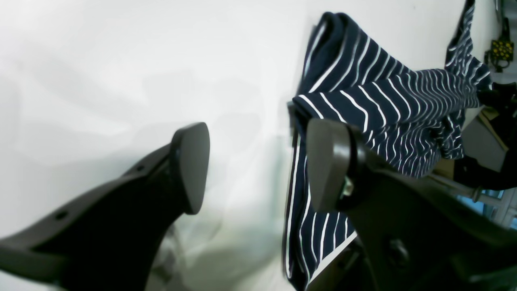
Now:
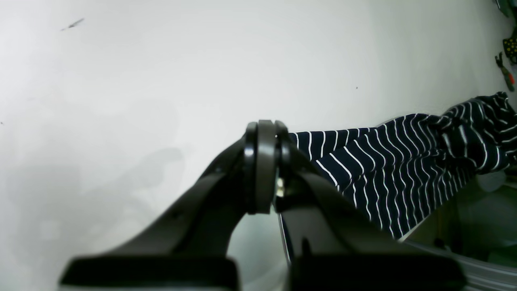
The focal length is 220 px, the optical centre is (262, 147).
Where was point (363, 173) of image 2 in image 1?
[391, 125]
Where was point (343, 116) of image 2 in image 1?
[396, 38]
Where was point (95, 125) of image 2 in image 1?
out of view
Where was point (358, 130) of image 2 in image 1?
[402, 66]
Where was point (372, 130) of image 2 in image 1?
[411, 74]
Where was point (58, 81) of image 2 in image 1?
out of view
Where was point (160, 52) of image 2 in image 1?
out of view
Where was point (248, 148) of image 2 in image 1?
moved
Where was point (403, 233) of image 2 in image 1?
hidden
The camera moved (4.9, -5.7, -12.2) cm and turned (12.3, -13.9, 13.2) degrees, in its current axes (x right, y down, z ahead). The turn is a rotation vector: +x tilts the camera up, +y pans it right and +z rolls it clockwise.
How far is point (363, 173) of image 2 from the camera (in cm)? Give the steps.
Same point in image 1: (391, 125)
Lens distortion: small
Corrected for the turn = (391, 125) rotated by (-12.3, 13.9, -13.2) degrees = (468, 131)
Disparity in x = 468 − 363 = 105 px
Pixels from centre = 468 − 262 = 206 px
Depth = (focal length × move right − pixels from centre × move ahead) ÷ disparity = (220 × 4.9 − 206 × (-12.2)) ÷ 105 = (1078 − (-2513.2)) ÷ 105 = 3591.2 ÷ 105 = 34.2 cm
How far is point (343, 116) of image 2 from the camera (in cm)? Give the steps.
Same point in image 1: (396, 38)
Lens distortion: small
Corrected for the turn = (396, 38) rotated by (-12.3, 13.9, -13.2) degrees = (435, 43)
Disparity in x = 435 − 343 = 92 px
Pixels from centre = 435 − 262 = 173 px
Depth = (focal length × move right − pixels from centre × move ahead) ÷ disparity = (220 × 4.9 − 173 × (-12.2)) ÷ 92 = (1078 − (-2110.6)) ÷ 92 = 3188.6 ÷ 92 = 34.7 cm
